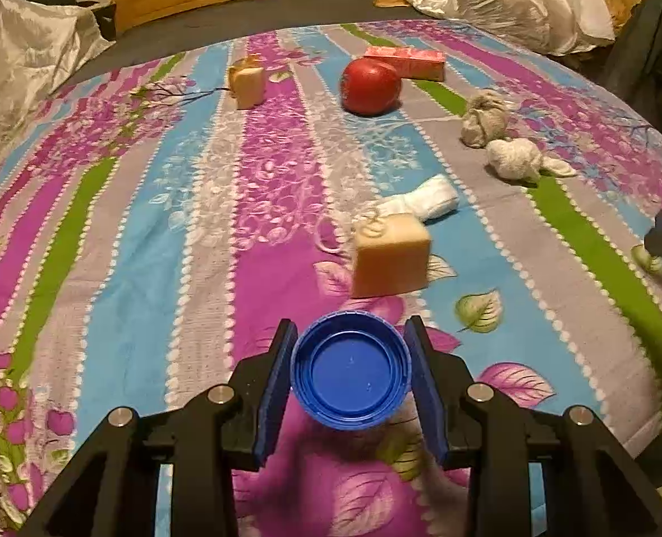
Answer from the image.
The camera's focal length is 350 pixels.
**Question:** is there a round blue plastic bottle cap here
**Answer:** Yes.

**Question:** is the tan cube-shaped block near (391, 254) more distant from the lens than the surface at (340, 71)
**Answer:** No.

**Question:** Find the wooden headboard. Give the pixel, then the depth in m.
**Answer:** Can't see any wooden headboard.

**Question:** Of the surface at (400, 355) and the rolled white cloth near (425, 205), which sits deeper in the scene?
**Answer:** rolled white cloth near (425, 205)

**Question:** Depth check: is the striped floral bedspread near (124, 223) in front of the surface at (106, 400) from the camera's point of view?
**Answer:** No.

